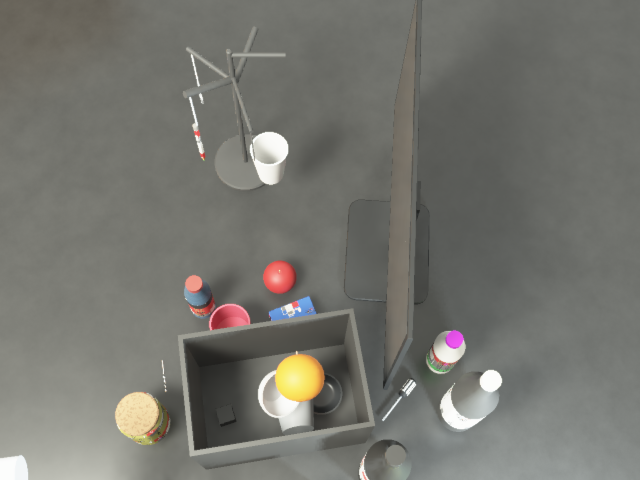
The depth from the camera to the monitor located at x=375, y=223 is 1.63 meters.
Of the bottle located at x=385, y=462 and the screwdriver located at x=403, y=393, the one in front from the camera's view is the bottle.
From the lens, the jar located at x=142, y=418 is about 1.36 meters away.
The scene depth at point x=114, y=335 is 1.54 meters.
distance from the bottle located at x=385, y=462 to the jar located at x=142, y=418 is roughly 0.44 meters
